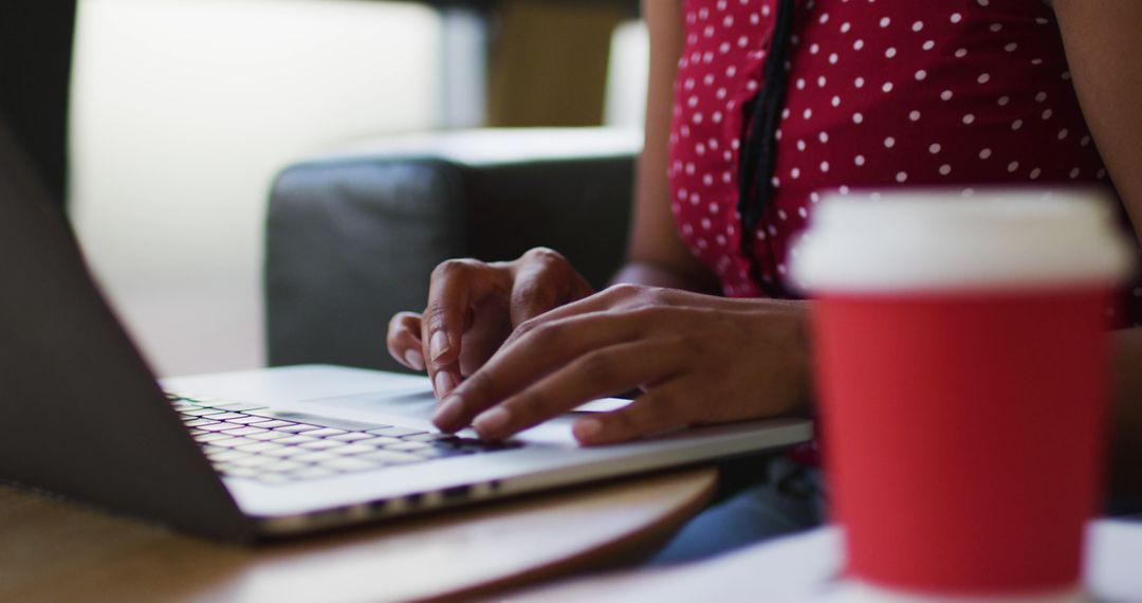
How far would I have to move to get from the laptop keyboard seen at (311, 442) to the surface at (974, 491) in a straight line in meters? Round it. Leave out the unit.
0.43
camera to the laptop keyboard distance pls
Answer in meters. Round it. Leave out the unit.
0.99
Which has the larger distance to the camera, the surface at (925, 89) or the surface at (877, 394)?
surface at (925, 89)
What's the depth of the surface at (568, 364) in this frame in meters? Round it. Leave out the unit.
1.01
